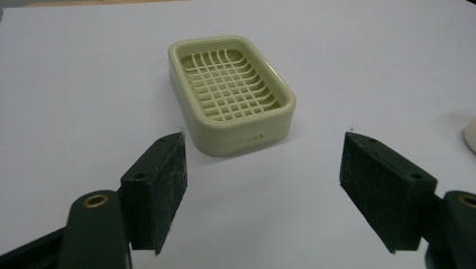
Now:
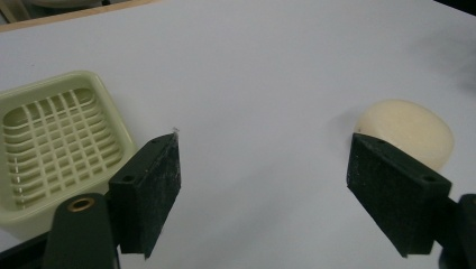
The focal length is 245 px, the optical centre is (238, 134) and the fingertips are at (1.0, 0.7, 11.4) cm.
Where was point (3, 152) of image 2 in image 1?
[189, 83]
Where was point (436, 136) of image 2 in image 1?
out of view
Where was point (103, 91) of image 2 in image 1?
[258, 53]
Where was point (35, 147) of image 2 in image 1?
[205, 85]
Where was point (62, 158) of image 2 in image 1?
[228, 97]
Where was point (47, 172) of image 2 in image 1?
[219, 104]
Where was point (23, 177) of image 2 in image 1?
[202, 104]
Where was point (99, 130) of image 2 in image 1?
[252, 83]
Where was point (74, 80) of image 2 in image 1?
[231, 42]
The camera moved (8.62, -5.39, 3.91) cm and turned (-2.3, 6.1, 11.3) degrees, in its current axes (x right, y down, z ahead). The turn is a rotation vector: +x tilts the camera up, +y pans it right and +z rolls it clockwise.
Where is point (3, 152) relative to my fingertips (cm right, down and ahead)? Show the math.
Same point in image 1: (189, 83)
Lens distortion: small
With the camera's turn undone = (189, 83) rotated by (2.3, -6.1, -11.3) degrees = (150, 85)
Parallax in x = 150 − 3 = 147 px
Pixels from centre = 150 − 238 = -88 px
Depth = (focal length × move right − pixels from centre × move ahead) ÷ parallax = (245 × 8.62 − (-88) × 3.91) ÷ 147 = (2111.9 − (-344.08)) ÷ 147 = 2455.98 ÷ 147 = 16.7 cm
Right of the camera ≈ -16.2 cm
Down from the camera ≈ 1.3 cm
From the fingertips = (right, down, depth) − fingertips = (-16.2, 1.3, 16.7) − (1.0, 0.7, 11.4) = (-17.2, 0.6, 5.3) cm
Would the fingertips close on that exact spot? no
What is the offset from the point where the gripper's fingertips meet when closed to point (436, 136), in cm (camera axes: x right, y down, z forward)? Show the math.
Same point in image 1: out of view, so can't triangulate
Depth ≈ 17.6 cm
Right of the camera ≈ 14.4 cm
Down from the camera ≈ 0.1 cm
From the fingertips = (right, down, depth) − fingertips = (14.4, 0.1, 17.6) − (1.0, 0.7, 11.4) = (13.4, -0.6, 6.2) cm
Would the fingertips close on that exact spot? no
